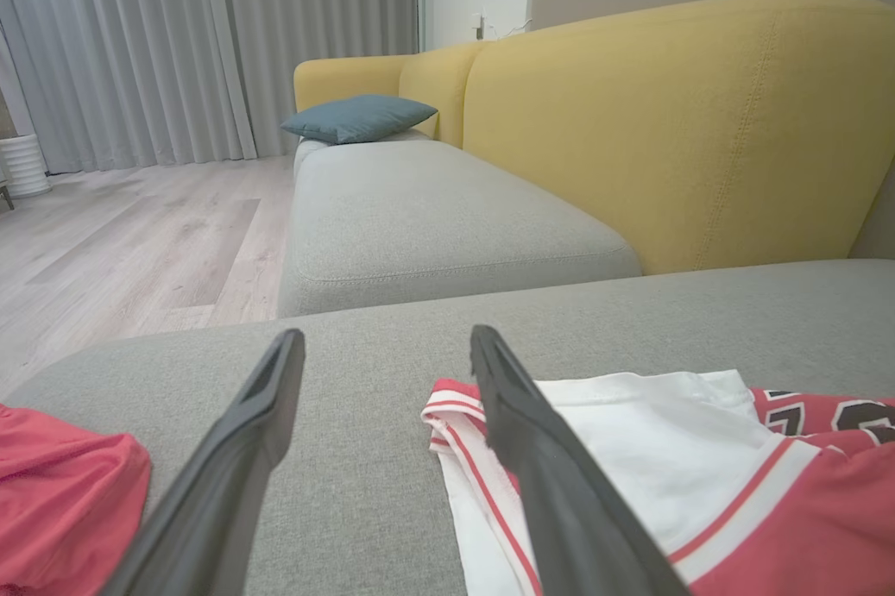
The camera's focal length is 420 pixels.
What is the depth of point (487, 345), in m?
0.10
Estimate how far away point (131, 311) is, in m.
1.24
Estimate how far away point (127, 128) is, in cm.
330.4
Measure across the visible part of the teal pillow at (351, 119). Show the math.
True size ≈ 65.9 cm
Edge pixels: (280, 127), (437, 111)
Size in the image = √((437 − 280)² + (127 − 111)²) = 158 px
